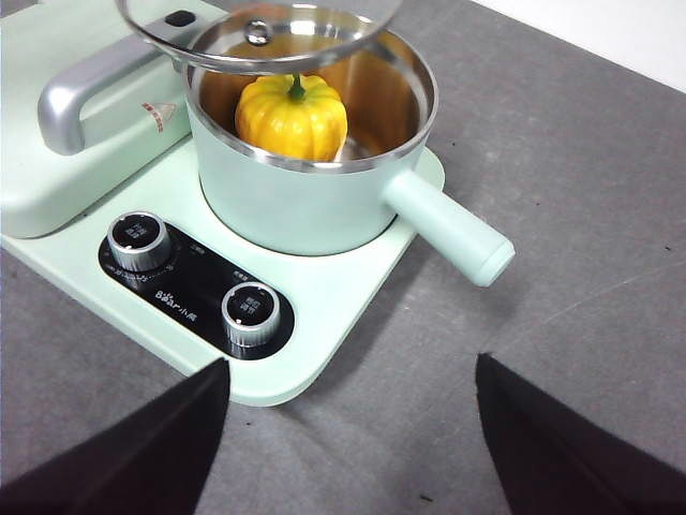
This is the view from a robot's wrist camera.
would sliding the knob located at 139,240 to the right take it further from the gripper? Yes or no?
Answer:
no
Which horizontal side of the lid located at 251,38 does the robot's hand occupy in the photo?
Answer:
right
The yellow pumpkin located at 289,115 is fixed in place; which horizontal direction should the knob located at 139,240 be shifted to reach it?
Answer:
right
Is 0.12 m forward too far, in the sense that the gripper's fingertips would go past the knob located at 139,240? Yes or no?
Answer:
no
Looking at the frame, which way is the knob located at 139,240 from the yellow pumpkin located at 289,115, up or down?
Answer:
down
